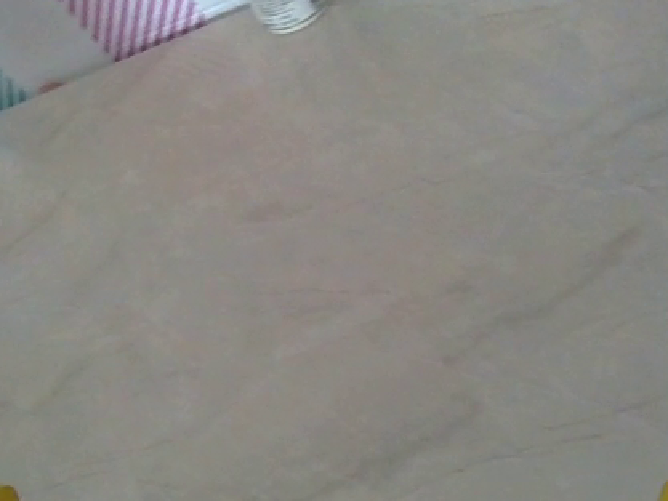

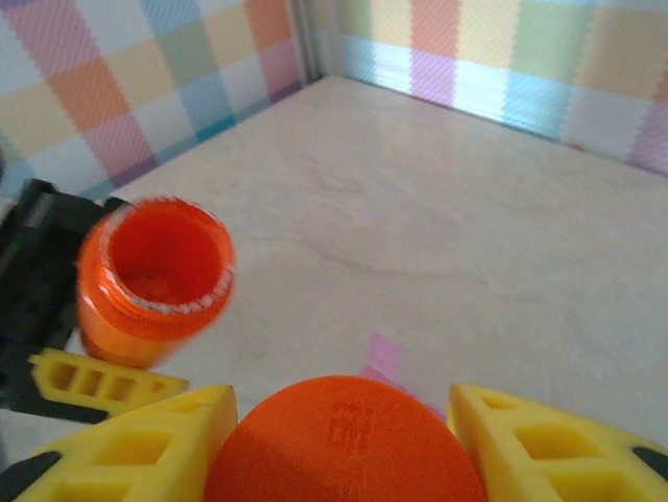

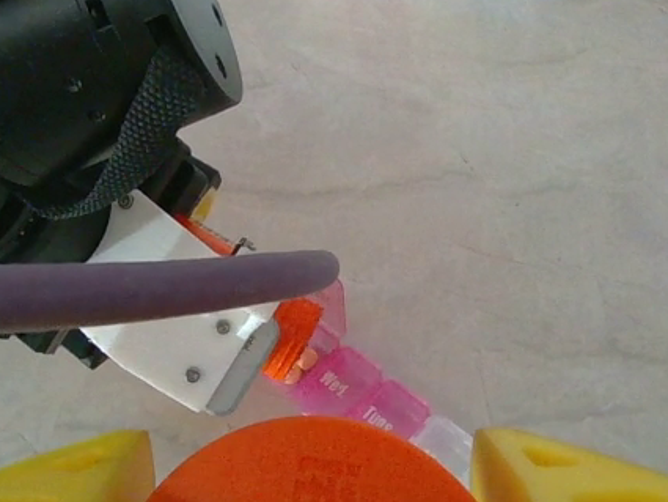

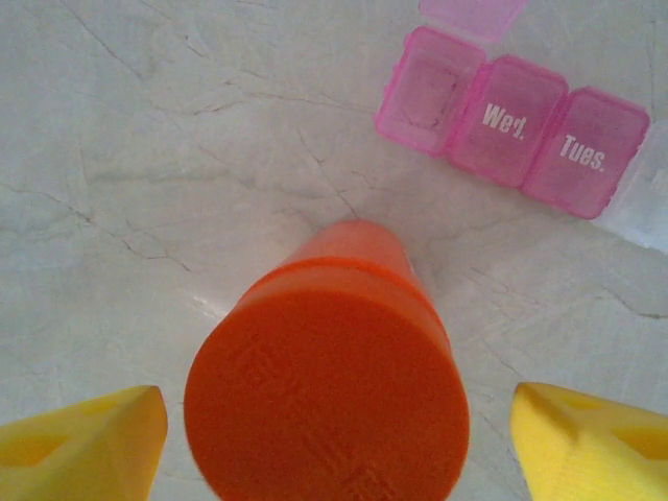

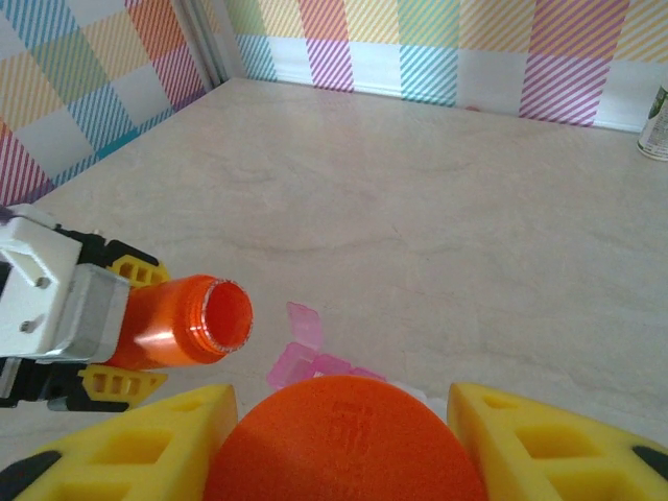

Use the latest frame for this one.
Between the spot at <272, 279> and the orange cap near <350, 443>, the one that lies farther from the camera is the spot at <272, 279>.
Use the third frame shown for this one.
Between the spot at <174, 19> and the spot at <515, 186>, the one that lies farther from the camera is the spot at <515, 186>.
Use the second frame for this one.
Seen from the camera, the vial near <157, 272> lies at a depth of 7 inches.
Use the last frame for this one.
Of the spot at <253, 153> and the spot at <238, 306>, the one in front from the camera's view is the spot at <238, 306>.
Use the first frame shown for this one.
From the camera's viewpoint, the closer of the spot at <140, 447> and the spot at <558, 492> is the spot at <558, 492>.
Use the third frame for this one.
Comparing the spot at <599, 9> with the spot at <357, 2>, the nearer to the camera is the spot at <599, 9>.
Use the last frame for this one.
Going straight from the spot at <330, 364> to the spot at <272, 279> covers 5 inches.
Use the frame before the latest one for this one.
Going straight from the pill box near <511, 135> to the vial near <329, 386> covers 4 inches.
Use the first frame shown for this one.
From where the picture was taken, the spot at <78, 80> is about 20 inches away.
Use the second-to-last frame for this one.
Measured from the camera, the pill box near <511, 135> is 5 inches away.
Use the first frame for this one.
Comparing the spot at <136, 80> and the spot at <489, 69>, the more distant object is the spot at <136, 80>.
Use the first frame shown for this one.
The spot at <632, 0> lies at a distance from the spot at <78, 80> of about 15 inches.
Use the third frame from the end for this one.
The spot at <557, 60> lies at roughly 18 inches from the camera.
